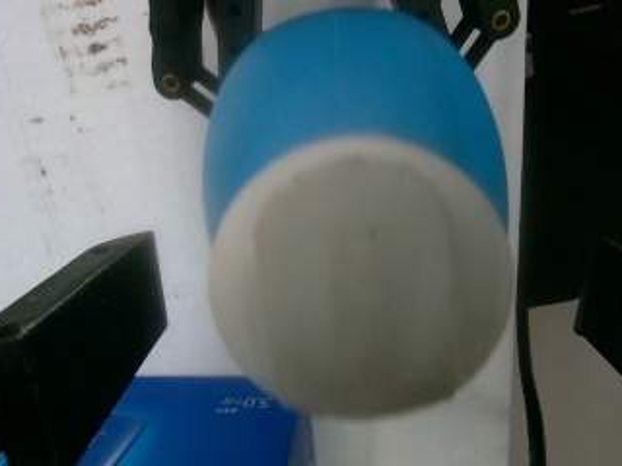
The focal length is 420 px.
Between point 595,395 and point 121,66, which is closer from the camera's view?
point 121,66

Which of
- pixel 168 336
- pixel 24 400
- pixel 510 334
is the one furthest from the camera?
pixel 168 336

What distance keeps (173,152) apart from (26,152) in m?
0.10

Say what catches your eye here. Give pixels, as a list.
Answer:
- white cap [362,282]
- blurred blue bottle [356,146]

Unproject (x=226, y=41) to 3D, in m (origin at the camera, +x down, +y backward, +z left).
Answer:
(-0.043, -0.096, 0.019)

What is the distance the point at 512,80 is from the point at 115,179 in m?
0.24

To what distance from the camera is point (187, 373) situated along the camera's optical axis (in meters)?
0.31

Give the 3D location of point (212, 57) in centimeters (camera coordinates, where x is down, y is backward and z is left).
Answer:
(-10.0, -24.0, 5.5)

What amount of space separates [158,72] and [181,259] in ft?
0.64

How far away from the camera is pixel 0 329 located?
7.3cm

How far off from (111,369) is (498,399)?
0.27 m

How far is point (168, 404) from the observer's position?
10.88 inches

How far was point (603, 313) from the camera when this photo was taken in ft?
0.33

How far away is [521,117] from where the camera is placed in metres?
0.23

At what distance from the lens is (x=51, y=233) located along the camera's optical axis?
0.29m

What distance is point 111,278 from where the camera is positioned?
95 mm

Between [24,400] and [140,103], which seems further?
[140,103]

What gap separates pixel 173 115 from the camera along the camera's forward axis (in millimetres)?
253
